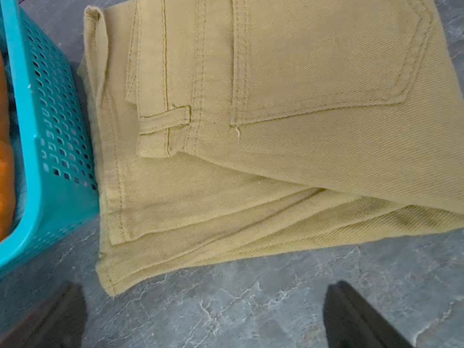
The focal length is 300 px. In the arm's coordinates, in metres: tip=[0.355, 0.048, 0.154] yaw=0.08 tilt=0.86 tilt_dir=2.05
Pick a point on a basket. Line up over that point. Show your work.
Basket: pixel (50, 142)
Spot straight below the gripper: (280, 267)
Offset right in the image ≈ -0.142 m
Offset up in the image ≈ 0.080 m
Image right, in the arm's axes = (cos(yaw), sin(yaw)) = (cos(0.08), sin(0.08)) = (0.997, 0.080)
Image up, in the arm's axes = (-sin(yaw), cos(yaw)) = (-0.080, 0.997)
Move = offset right × image right + offset up × image up = -0.142 × (0.997, 0.080) + 0.080 × (-0.080, 0.997) = (-0.148, 0.068) m
Target = tip + move = (0.355, 0.048) + (-0.148, 0.068) = (0.207, 0.116) m
Length of the move = √((-0.148)² + 0.068²) = 0.163 m
Lined up before moving (within 0.02 m)? 0.163 ≥ 0.02, so no
